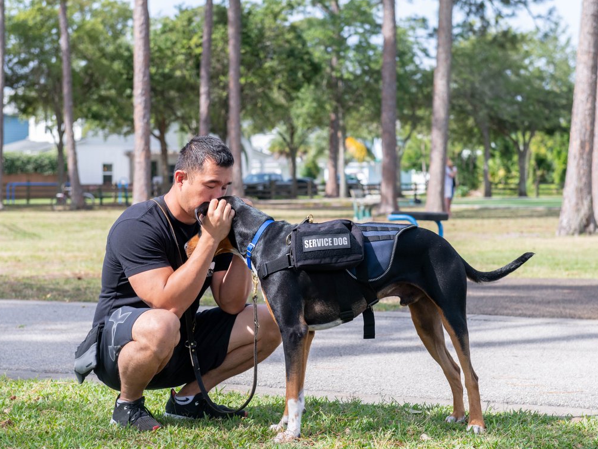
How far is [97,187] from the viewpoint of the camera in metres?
45.1

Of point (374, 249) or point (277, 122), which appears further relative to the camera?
point (277, 122)

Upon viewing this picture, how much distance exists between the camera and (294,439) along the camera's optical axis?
3.81 m

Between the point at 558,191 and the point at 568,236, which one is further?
the point at 558,191

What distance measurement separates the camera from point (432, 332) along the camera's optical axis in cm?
408

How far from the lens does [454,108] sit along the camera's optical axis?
4849 centimetres

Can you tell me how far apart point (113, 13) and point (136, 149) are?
21.2 m

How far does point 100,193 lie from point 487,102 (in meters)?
22.9

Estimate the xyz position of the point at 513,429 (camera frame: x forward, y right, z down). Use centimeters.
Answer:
(400, 109, 104)

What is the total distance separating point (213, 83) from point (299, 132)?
2894cm

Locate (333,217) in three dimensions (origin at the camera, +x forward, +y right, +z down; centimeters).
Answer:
(2426, 106, -23)

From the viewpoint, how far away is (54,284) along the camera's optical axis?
9.97m

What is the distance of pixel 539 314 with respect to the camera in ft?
25.8

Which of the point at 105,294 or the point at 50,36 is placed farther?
the point at 50,36

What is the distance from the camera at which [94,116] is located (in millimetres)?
38356

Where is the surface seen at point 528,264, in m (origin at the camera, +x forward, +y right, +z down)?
(12.38, 3.62, 0.63)

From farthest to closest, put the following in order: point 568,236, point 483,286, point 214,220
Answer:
point 568,236, point 483,286, point 214,220

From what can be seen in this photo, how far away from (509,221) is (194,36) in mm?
18552

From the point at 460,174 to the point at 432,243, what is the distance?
2224 inches

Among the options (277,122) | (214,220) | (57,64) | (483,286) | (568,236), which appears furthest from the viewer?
(277,122)

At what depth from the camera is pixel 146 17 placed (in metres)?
21.5

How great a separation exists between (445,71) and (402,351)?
16.8 m

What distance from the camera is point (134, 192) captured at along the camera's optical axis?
913 inches
